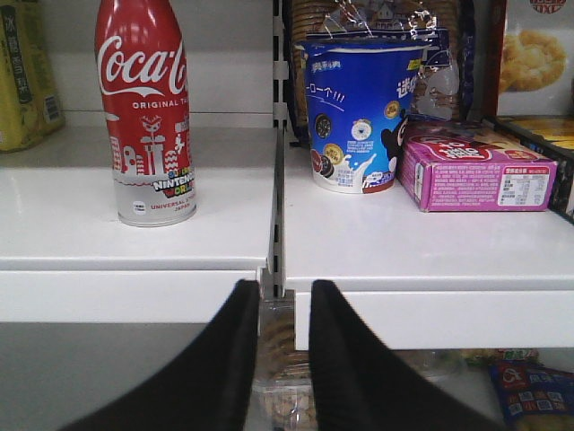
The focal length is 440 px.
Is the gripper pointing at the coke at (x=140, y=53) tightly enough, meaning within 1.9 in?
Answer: no
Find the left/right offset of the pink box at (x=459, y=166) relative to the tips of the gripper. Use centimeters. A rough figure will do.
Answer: right by 12
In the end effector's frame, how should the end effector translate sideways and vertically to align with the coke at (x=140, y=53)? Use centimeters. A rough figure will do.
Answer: left by 8, then up by 6
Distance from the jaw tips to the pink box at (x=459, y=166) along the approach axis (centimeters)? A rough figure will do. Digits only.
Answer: 18
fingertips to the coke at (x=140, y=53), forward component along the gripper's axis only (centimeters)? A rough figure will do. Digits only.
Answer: 16
